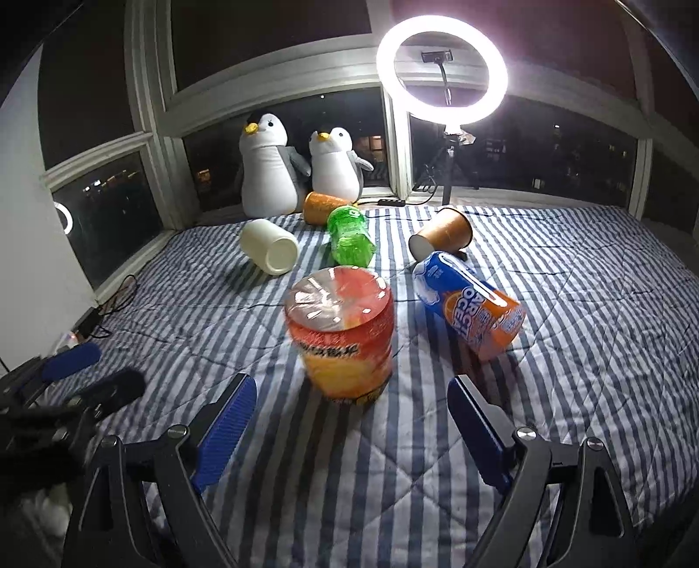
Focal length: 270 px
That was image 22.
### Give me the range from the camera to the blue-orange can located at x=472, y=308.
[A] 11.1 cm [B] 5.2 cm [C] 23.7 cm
C

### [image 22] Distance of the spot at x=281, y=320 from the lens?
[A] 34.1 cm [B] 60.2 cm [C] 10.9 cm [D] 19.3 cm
A

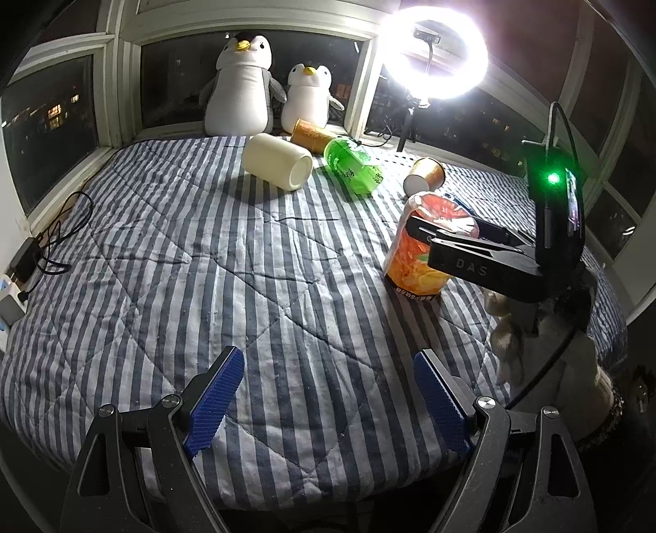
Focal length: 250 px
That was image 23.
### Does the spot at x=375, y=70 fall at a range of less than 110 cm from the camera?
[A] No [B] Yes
B

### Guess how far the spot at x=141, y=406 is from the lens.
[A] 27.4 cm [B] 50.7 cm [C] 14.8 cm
C

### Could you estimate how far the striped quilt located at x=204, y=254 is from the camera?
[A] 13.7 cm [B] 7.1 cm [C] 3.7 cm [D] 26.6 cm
D

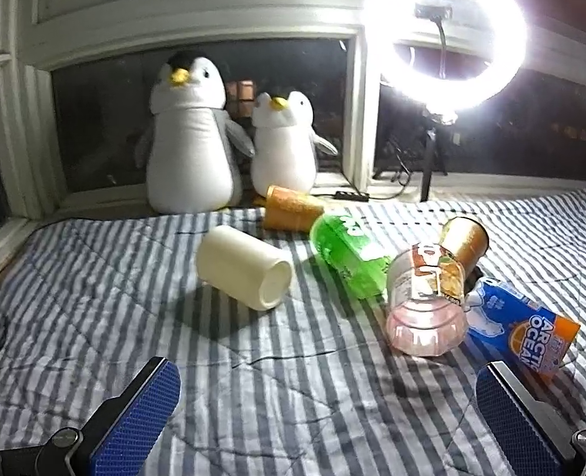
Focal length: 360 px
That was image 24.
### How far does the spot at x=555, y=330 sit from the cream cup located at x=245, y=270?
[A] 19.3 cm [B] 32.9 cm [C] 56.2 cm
B

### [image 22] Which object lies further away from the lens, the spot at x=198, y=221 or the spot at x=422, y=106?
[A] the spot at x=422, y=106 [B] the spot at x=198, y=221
B

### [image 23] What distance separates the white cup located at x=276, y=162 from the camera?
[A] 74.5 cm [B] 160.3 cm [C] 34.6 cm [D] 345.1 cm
C

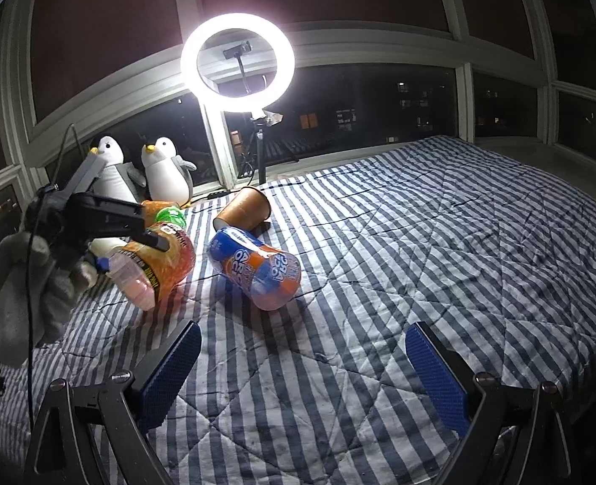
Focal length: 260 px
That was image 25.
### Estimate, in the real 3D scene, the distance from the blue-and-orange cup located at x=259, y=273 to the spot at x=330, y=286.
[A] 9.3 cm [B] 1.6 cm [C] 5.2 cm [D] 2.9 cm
A

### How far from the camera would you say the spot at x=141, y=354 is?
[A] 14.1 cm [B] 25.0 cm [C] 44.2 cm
B

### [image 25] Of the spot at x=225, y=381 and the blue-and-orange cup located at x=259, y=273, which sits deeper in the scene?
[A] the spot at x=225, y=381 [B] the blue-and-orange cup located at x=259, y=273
B

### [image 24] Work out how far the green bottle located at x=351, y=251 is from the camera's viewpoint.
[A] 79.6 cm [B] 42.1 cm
B

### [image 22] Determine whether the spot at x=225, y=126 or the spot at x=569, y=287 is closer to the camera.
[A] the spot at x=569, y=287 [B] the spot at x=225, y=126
A

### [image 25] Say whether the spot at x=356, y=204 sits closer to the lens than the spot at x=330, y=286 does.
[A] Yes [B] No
B

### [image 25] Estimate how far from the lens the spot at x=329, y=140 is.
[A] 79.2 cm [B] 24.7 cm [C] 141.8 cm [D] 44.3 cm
A

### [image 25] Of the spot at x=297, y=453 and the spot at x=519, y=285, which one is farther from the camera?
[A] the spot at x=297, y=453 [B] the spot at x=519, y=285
B

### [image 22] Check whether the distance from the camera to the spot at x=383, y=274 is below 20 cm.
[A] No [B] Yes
A

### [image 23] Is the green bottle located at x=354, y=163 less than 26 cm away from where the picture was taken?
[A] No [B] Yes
A

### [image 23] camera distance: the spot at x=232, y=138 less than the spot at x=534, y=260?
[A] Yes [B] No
B

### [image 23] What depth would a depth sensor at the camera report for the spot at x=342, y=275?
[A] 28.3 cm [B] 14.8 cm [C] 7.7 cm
A

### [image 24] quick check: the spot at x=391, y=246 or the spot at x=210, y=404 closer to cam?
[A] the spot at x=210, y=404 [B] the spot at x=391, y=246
A

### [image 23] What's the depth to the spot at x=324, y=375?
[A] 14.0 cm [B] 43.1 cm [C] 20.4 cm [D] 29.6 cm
C

